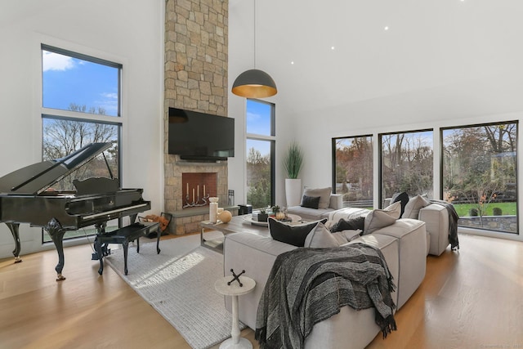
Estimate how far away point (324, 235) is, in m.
1.988
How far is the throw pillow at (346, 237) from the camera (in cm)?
254.7
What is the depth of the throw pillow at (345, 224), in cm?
266.2
